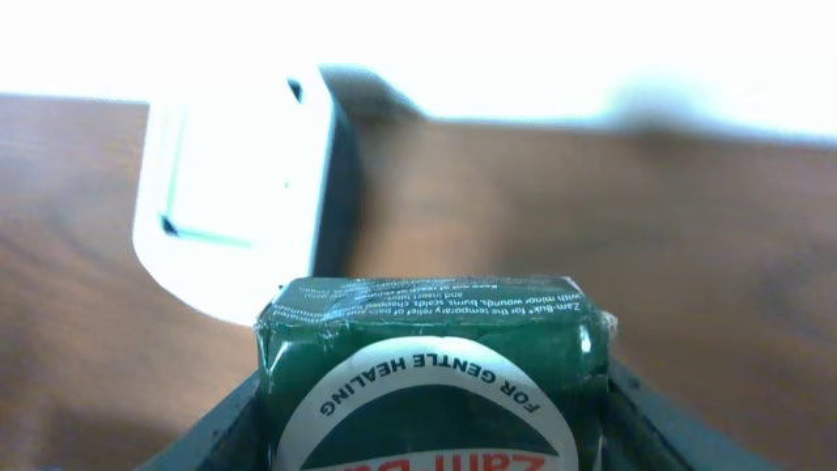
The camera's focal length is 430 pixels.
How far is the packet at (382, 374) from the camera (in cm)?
7.4
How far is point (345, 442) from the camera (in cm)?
7.4
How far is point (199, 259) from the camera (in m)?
0.20
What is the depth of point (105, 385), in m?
0.26
